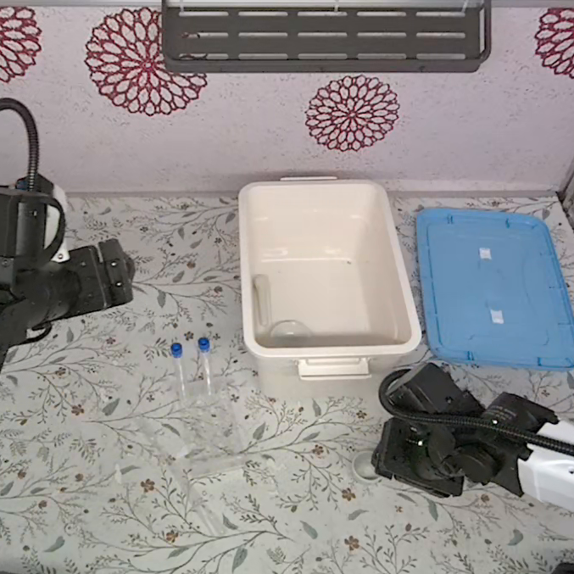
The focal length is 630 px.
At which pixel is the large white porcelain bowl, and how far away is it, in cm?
(289, 331), 101.9 cm
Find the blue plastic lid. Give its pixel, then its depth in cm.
(496, 292), 109.9 cm
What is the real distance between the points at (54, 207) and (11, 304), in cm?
10.4
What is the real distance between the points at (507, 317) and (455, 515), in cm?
35.3
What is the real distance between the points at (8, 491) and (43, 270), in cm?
45.1
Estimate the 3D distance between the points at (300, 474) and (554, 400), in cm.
41.2
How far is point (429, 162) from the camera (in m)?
1.24
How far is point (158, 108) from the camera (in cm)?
113.6
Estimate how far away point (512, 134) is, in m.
1.19
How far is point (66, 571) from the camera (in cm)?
81.1
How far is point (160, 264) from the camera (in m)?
1.14
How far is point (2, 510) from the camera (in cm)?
86.1
